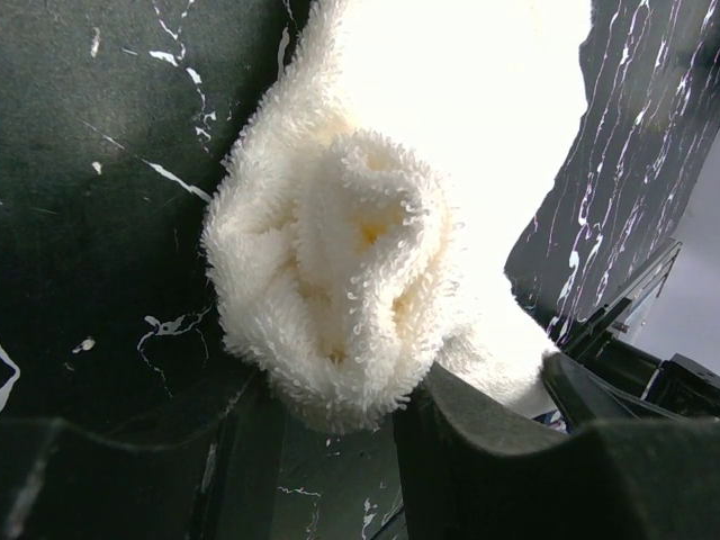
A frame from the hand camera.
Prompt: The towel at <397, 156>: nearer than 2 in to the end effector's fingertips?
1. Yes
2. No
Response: 2

